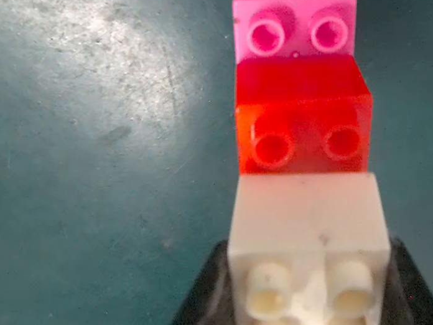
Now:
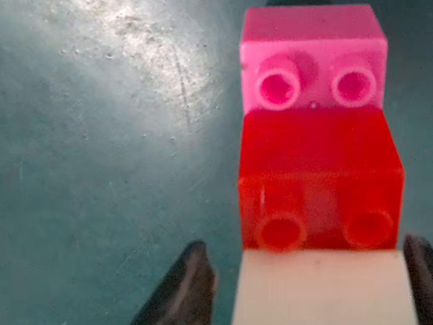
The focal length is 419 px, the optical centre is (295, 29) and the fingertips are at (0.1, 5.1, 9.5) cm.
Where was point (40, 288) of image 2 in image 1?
[26, 280]
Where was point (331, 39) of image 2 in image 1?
out of view
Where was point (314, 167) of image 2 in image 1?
[298, 96]
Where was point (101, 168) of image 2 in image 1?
[89, 153]
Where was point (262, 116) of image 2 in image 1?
[253, 62]
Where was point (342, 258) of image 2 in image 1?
[323, 177]
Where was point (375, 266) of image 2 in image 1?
[350, 181]
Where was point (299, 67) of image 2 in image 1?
[283, 20]
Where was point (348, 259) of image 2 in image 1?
[328, 178]
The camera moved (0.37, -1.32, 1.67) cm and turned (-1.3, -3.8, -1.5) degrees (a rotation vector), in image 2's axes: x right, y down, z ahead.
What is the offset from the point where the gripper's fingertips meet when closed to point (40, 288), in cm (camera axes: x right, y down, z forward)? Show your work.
Match in image 1: (26, 280)
Lens distortion: small
Corrected for the turn = (26, 280) rotated by (1.3, 3.8, 1.5) degrees = (61, 251)
Shift in y = 251 - 288 = -37 px
Pixels from centre = 251 - 29 = 222 px
Depth = (focal length * move down - pixels from centre * move ahead) / shift = (419 * (-1.32) - 222 * 1.67) / (-37) = (-553.08 - 370.74) / (-37) = -923.82 / (-37) = 25.0 cm
Right of the camera: about -15.3 cm
Down from the camera: about 14.5 cm
From the fingertips = (right, down, depth) - fingertips = (-15.3, 14.5, 25.0) - (0.1, 5.1, 9.5) = (-15.4, 9.4, 15.5) cm
Between the fingers? no
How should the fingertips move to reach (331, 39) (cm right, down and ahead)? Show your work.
Match in image 1: out of view, so can't triangulate
Depth by eye: about 10.4 cm
Right of the camera = (x - centre x) * depth / focal length = (331 - 295) * 10.4 / 419 = 0.9 cm
Down from the camera = (y - centre y) * depth / focal length = (39 - 29) * 10.4 / 419 = 0.2 cm
From the fingertips = (right, down, depth) - fingertips = (0.9, 0.2, 10.4) - (0.1, 5.1, 9.5) = (0.8, -4.9, 0.9) cm
Between the fingers? no
